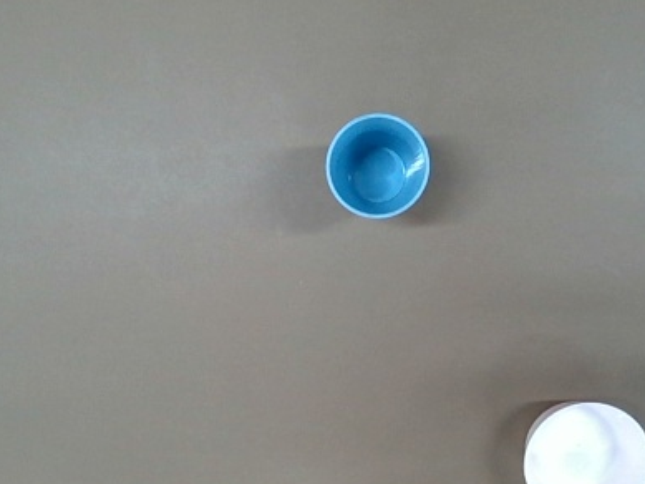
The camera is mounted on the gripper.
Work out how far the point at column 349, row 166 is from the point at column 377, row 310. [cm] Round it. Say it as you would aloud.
fourteen centimetres
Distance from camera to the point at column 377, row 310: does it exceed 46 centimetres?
yes
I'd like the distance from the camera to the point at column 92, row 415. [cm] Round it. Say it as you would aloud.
sixty-five centimetres
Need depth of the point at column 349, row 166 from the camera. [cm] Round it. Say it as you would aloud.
sixty centimetres
